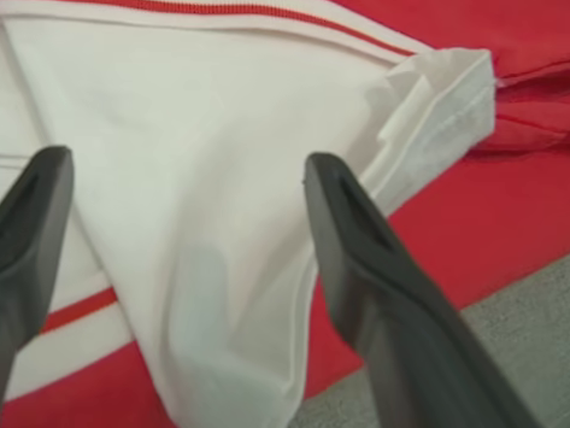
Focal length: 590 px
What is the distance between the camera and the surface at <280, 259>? That's 16.3 centimeters.
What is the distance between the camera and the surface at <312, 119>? That's 18.5 centimeters.
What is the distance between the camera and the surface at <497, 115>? That's 22.8 centimeters.
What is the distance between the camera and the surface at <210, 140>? That's 16.7 centimeters.
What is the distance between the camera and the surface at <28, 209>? That's 8.7 centimeters.
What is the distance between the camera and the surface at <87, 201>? That's 14.3 centimeters.
